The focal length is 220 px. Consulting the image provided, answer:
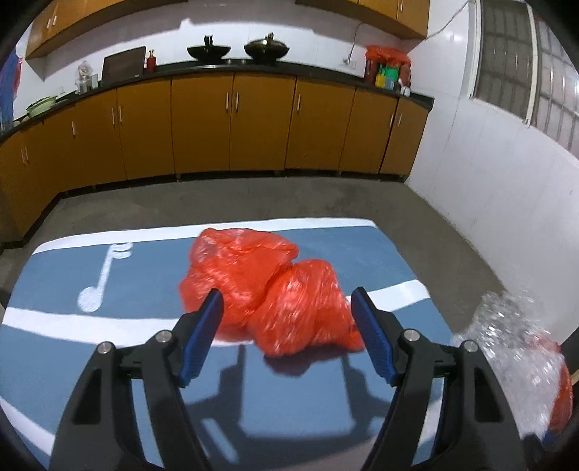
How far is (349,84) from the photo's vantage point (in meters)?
1.134

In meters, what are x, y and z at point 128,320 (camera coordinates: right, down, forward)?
(-0.135, 0.070, 0.140)

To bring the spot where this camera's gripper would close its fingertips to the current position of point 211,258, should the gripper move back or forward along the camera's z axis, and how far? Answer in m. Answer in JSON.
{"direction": "forward", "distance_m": 0.023}

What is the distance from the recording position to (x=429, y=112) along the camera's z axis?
4.291 feet

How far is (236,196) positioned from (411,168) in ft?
4.733

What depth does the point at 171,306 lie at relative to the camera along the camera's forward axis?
0.161 metres

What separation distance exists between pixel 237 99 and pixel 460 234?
1.702 metres

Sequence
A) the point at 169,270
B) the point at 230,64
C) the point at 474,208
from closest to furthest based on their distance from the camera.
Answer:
the point at 169,270
the point at 230,64
the point at 474,208

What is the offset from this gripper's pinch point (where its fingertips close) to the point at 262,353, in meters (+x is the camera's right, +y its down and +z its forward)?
(-0.020, 0.050, 0.016)

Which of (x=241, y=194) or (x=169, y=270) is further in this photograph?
(x=241, y=194)

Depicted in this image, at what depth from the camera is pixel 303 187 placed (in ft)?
4.692

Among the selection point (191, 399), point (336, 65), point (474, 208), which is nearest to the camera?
point (191, 399)

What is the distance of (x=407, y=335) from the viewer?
0.229 feet

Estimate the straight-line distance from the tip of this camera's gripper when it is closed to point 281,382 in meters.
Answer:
0.066

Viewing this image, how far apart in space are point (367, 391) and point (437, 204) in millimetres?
1700

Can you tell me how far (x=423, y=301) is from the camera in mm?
199

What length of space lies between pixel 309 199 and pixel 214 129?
0.726 meters

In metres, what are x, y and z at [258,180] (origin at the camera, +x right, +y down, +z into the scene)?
(-0.207, -0.374, 1.422)

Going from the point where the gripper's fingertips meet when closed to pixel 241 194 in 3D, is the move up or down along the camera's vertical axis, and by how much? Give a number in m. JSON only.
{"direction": "up", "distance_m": 0.287}

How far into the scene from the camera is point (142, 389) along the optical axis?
100 millimetres

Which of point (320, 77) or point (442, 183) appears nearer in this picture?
point (320, 77)

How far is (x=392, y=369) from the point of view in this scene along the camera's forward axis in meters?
0.060

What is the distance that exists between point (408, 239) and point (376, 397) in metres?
1.184

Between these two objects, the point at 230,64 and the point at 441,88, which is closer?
the point at 230,64

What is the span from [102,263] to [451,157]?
181.0 cm

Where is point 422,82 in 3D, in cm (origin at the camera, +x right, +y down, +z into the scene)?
(110.6, -129.4, 127.3)

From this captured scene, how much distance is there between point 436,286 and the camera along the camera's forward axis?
870 mm
